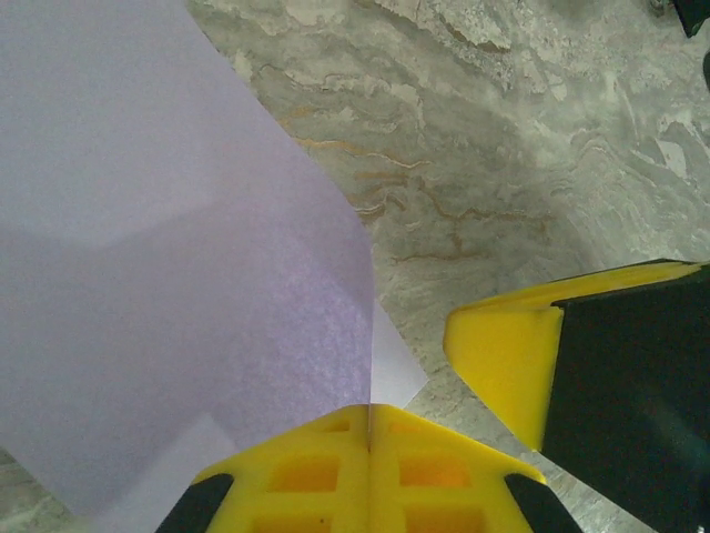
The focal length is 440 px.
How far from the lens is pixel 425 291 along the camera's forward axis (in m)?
0.16

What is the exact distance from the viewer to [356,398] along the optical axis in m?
0.14

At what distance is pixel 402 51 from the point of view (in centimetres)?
16.1

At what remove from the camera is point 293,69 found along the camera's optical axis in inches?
5.45

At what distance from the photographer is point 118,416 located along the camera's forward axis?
0.11 metres

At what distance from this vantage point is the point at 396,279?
0.504ft

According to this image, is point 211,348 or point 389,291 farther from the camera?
point 389,291

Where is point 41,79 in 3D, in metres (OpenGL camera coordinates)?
(-0.078, 0.046, -0.105)

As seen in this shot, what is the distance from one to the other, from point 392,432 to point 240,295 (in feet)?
0.21

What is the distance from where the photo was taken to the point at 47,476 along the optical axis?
101 mm

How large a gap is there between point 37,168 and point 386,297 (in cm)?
10.5

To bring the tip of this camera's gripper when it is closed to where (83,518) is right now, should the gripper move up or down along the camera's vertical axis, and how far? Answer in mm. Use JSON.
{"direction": "down", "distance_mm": 26}

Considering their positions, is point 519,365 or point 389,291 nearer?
point 519,365

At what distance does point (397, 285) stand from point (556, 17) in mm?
162

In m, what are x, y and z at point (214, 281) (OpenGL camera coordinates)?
(-0.041, -0.004, -0.121)

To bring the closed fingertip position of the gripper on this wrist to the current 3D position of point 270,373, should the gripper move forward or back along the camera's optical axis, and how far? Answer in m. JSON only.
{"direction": "forward", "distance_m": 0.035}

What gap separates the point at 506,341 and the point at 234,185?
0.09 m

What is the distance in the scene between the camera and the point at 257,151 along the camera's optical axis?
0.429ft

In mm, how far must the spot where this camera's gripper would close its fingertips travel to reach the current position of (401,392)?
61

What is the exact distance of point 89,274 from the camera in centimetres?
10.6

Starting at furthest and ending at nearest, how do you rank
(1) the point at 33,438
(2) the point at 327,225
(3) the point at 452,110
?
1. (3) the point at 452,110
2. (2) the point at 327,225
3. (1) the point at 33,438

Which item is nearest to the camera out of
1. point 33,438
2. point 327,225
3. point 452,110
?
point 33,438

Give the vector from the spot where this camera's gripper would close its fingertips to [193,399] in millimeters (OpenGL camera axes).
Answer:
(-46, 0, -24)

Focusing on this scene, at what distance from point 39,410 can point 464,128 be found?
0.538 ft

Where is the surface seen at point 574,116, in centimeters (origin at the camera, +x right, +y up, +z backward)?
(10.5, 7.4, -21.1)

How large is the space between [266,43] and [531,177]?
124mm
